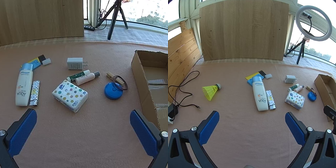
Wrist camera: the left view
From the viewpoint of this photo, the wooden clothespin at <113, 79> is 30.1 cm away.
The camera is separated from the white AQUA sunscreen bottle at <24, 85> by 28.5 cm.
The physical width of the tissue pack at <70, 95> comes out to 7.8 cm.
The white charger at <75, 63> measures 3.8 cm across.
